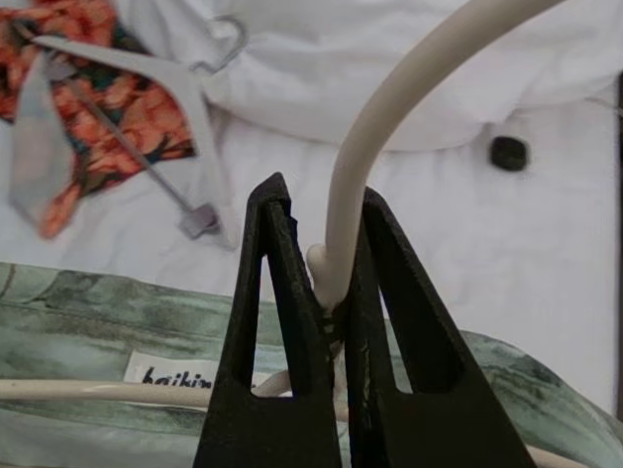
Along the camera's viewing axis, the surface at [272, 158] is 92.7 centimetres out.
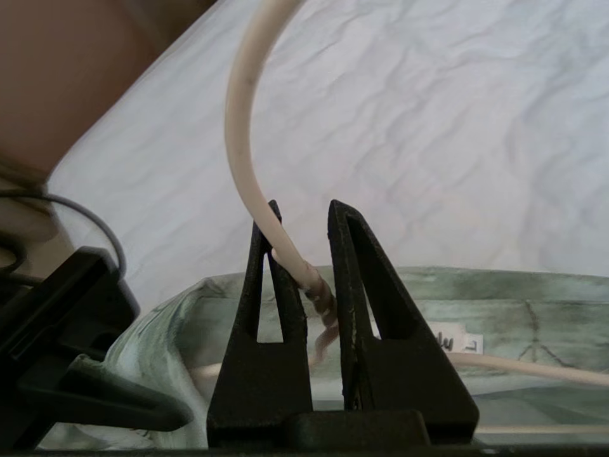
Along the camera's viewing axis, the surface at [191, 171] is 64.9 centimetres out.
